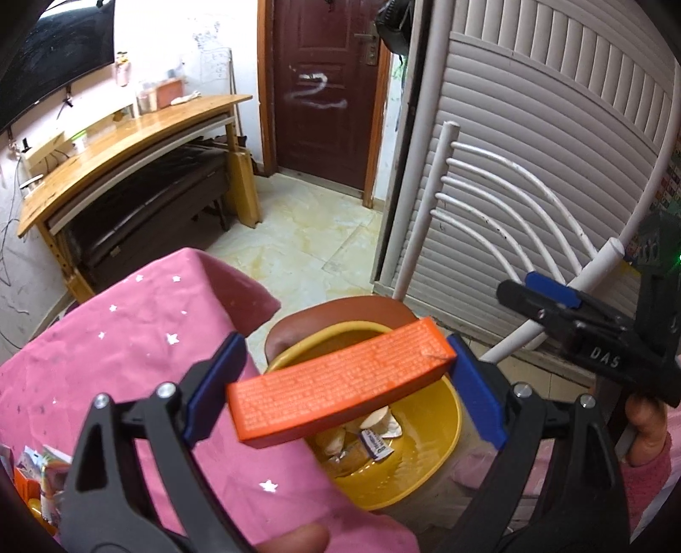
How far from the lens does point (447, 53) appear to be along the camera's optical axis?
450 mm

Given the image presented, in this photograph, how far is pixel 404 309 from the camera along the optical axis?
2.062 feet

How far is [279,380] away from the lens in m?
0.087

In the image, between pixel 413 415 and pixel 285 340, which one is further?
pixel 285 340

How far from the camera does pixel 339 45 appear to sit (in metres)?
1.072

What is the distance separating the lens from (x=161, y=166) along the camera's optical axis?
991 mm

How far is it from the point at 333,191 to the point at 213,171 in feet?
2.863

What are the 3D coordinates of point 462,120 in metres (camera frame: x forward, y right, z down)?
(0.556, 0.305, -0.384)

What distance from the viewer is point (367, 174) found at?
1.512 m

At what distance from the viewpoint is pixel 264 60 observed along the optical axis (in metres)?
1.237

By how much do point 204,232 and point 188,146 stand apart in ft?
1.707

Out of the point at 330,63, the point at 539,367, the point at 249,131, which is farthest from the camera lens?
the point at 249,131

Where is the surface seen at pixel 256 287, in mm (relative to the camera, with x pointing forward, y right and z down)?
(391, -138, 30)

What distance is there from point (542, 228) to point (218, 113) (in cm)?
131.1

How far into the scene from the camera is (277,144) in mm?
1757

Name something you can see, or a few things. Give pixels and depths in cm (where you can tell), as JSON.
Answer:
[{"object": "orange box", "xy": [340, 383], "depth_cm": 8.9}, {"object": "wooden desk", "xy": [127, 140]}, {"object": "dark door", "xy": [323, 85], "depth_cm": 128.8}, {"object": "yellow bin", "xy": [442, 451]}, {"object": "pink star-patterned tablecloth", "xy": [127, 340], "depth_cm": 17.8}, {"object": "slatted shutter", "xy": [532, 106], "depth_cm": 42.8}]

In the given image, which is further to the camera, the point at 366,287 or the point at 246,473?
the point at 366,287

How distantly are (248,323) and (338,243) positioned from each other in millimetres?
1071
